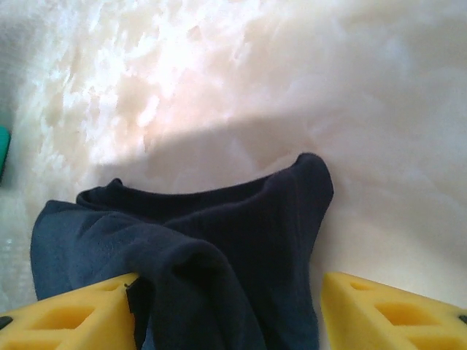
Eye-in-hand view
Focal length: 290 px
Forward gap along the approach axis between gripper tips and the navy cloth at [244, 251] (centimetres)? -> 3.3cm.
